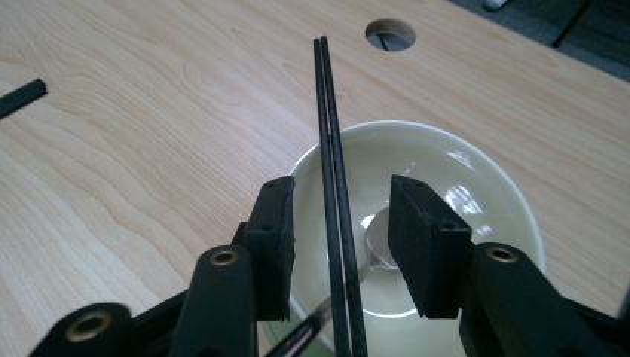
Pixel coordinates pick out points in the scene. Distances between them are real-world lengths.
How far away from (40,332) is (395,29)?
0.38m

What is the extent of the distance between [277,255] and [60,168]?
251 mm

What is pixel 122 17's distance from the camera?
33.0cm

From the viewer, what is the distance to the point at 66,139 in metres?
0.26

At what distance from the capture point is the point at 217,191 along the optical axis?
0.767 ft

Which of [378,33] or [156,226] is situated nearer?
[156,226]

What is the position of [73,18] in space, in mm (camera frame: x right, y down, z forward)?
(-247, -165, 329)

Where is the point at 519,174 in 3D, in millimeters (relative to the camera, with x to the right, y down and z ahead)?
(155, -4, 241)

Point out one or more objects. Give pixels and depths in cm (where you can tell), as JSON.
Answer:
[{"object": "white bowl", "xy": [477, 185], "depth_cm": 17.1}, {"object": "chopsticks", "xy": [327, 121]}]

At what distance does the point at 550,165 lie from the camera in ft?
0.80

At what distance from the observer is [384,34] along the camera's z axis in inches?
13.02

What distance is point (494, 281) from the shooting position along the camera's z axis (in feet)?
0.20

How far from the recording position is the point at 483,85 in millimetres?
285

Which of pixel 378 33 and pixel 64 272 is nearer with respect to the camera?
pixel 64 272

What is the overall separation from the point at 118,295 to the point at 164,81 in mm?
183

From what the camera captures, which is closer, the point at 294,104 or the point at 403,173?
the point at 403,173

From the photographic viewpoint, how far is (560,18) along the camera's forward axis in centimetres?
132.4

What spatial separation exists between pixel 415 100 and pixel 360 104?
48mm
